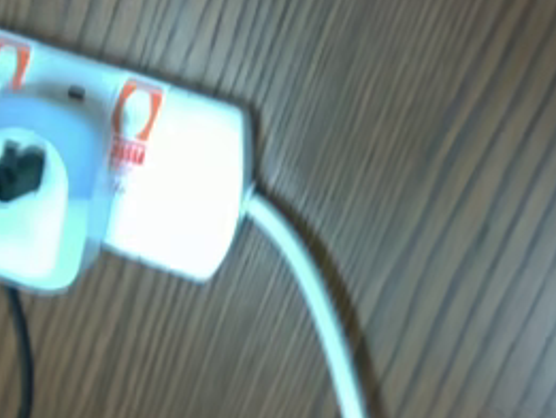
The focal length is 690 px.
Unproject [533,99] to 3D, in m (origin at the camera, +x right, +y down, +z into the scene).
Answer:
(0.091, -0.039, 0.262)

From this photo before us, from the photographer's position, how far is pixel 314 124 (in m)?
0.272

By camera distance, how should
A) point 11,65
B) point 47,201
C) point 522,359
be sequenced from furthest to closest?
point 522,359 → point 11,65 → point 47,201

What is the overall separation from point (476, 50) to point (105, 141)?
0.137 metres

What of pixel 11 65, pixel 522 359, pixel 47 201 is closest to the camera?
pixel 47 201

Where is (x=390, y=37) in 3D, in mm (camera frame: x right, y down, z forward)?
(40, -63, 263)

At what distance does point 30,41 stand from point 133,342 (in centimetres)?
13.3

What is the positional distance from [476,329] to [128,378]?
0.149 meters

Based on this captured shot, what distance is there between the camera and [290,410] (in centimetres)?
29.7

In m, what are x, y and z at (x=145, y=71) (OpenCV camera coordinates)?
(-0.053, -0.055, 0.275)

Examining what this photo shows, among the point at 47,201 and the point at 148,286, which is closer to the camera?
the point at 47,201

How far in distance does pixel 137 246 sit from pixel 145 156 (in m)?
0.035

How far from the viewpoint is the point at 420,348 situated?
28.5 cm

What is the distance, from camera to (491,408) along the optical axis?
0.287m

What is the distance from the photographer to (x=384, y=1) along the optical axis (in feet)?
0.854

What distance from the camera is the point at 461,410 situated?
11.37 inches

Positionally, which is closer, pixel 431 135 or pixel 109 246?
pixel 431 135

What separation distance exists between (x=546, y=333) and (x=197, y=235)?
0.462 ft

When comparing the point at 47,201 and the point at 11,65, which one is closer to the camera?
the point at 47,201

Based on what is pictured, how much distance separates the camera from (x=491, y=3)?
10.12 inches

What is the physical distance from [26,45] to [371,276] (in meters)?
0.162

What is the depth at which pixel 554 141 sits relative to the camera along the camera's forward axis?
0.264m

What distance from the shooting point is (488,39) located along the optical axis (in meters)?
0.260
